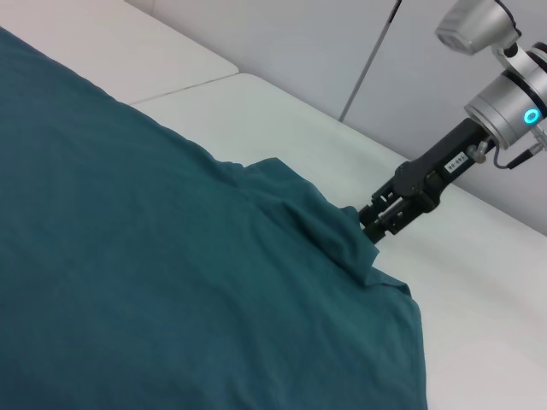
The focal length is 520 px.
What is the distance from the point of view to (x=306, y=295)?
0.43 metres

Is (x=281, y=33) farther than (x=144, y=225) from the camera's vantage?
Yes

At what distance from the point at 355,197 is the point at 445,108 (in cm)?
22.2

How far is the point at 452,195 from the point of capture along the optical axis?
73.6 centimetres

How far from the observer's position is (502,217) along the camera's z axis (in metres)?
0.73

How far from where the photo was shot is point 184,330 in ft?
1.17

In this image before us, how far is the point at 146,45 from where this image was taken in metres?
0.77

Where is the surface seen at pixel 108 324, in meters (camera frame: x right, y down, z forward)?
(-0.103, 0.076, 0.340)

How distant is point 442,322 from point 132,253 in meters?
0.28

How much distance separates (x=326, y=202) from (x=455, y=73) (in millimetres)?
320

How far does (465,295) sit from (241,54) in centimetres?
51.8

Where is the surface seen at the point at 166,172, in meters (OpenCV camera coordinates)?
(-0.098, -0.033, 0.504)

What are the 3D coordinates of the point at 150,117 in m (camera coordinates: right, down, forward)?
(-0.132, -0.102, 0.590)

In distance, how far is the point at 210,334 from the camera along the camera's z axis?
36.3cm

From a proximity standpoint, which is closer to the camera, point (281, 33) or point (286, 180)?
point (286, 180)

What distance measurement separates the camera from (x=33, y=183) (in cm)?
42.3

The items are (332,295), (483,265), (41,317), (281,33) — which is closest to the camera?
(41,317)

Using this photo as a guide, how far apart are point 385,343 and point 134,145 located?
0.994 feet

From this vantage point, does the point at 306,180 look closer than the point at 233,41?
Yes

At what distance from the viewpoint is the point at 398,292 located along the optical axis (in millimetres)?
476

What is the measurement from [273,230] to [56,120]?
23.6cm

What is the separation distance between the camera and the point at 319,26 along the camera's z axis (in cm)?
76.1

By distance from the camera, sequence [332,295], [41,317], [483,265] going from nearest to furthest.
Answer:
1. [41,317]
2. [332,295]
3. [483,265]
